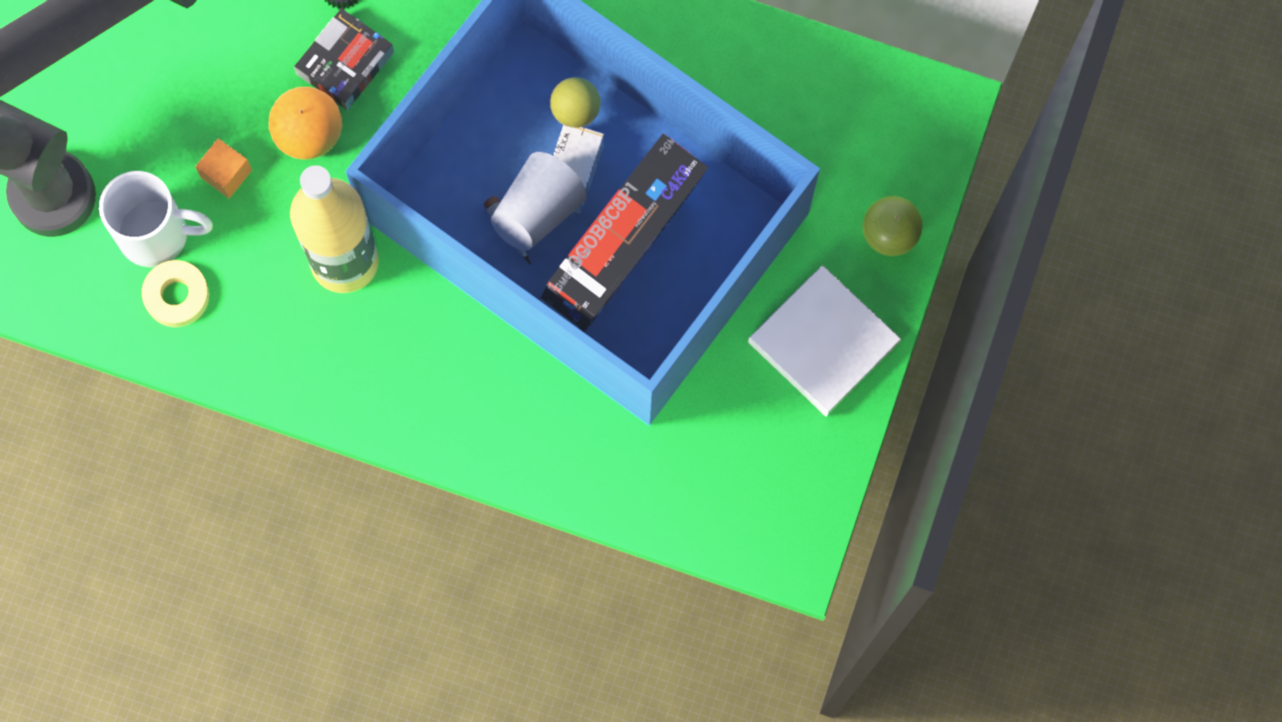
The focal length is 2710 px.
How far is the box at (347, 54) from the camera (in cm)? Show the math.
Actual size ~ 8.9 cm
Opposite edges: (320, 89), (369, 27)
Size in the image = sqrt((369 - 320)**2 + (89 - 27)**2) = 79 px
Depth = focal length * actual size / size in the image = 2710 * 8.9 / 79 = 305.3 cm
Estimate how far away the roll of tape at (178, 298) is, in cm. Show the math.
Actual size ~ 7.3 cm
Opposite edges: (157, 267), (193, 321)
Size in the image = sqrt((193 - 157)**2 + (321 - 267)**2) = 65 px
Depth = focal length * actual size / size in the image = 2710 * 7.3 / 65 = 304.4 cm
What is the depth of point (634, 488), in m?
2.949
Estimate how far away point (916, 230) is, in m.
2.966
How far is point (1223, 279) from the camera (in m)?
3.785
